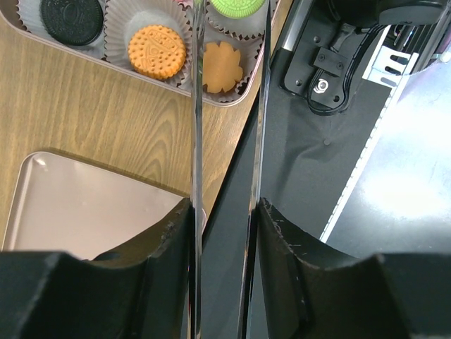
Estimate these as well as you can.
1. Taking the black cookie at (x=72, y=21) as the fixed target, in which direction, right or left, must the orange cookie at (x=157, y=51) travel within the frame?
left
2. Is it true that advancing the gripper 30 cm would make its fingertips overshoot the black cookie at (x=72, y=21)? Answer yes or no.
yes
